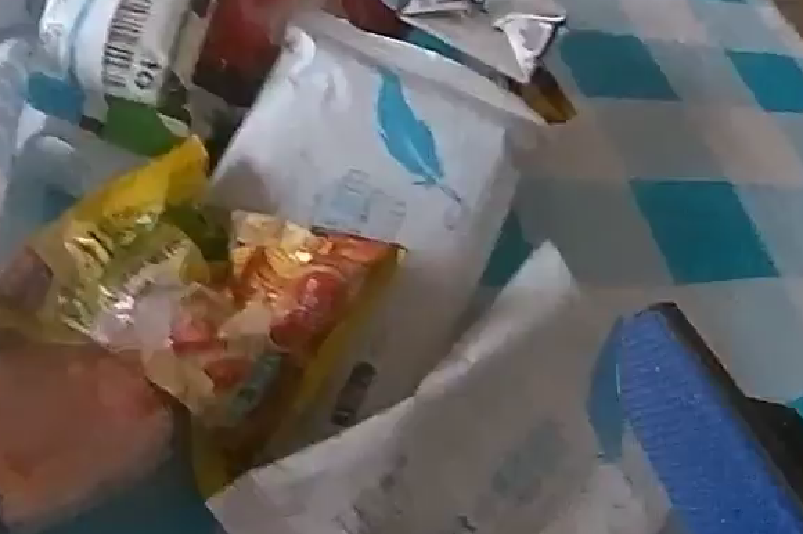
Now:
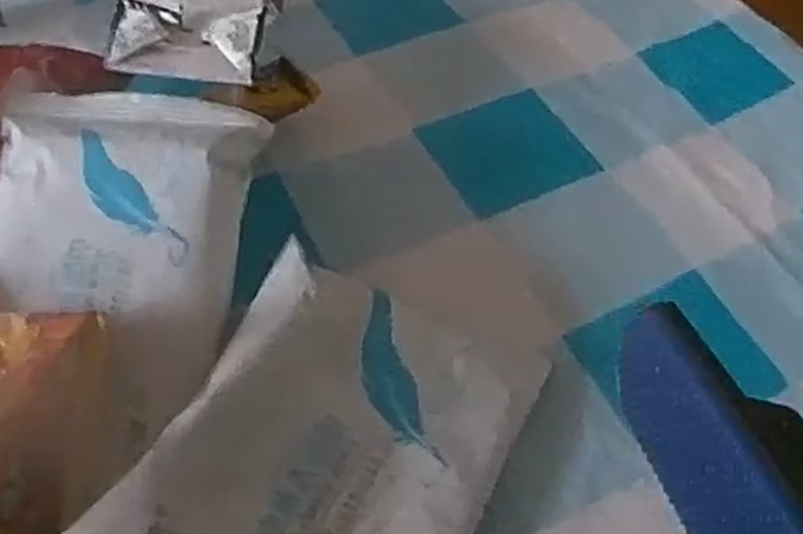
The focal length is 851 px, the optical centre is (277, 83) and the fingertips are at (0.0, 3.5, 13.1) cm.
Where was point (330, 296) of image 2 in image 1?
[586, 305]
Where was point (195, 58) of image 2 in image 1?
[482, 40]
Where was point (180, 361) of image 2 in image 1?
[430, 321]
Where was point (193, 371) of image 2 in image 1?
[437, 335]
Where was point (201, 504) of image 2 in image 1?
[434, 465]
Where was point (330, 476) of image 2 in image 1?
[541, 473]
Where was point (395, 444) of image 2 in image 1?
[597, 460]
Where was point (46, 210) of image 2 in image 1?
[328, 131]
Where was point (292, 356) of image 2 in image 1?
[545, 350]
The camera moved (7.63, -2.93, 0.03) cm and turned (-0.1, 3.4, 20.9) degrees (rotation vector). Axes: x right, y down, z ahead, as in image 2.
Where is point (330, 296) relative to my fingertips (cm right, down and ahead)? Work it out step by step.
Match in image 1: (586, 305)
Lens distortion: too large to triangulate
Depth by eye ≈ 23.1 cm
Right of the camera = (x − centre x) × depth ÷ focal length = (330 − 277) × 23.1 ÷ 851 = 1.4 cm
Down from the camera = (y − centre y) × depth ÷ focal length = (296 − 83) × 23.1 ÷ 851 = 5.8 cm
Offset = (right, down, depth) − fingertips = (1.4, 5.8, 23.1) − (0.0, 3.5, 13.1) = (1.4, 2.3, 10.0) cm
Would closing now pinch that exact spot? no
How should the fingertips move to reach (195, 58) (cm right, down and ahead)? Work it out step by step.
Match in image 1: (482, 40)
Lens distortion: small
With the camera's turn undone = (482, 40) rotated by (0.1, -3.4, -20.9) degrees = (402, -21)
Parallax in x = 402 − 195 = 207 px
Pixels from centre = 402 − 277 = 125 px
Depth = (focal length × move right − pixels from centre × move ahead) ÷ parallax = (851 × 7.63 − 125 × 0.03) ÷ 207 = (6493.13 − 3.75) ÷ 207 = 6489.38 ÷ 207 = 31.3 cm
Right of the camera = (x − centre x) × depth ÷ focal length = (195 − 277) × 31.3 ÷ 851 = -3.0 cm
Down from the camera = (y − centre y) × depth ÷ focal length = (58 − 83) × 31.3 ÷ 851 = -0.9 cm
Offset = (right, down, depth) − fingertips = (-3.0, -0.9, 31.3) − (0.0, 3.5, 13.1) = (-3.0, -4.4, 18.2) cm
Would closing now pinch that exact spot? no
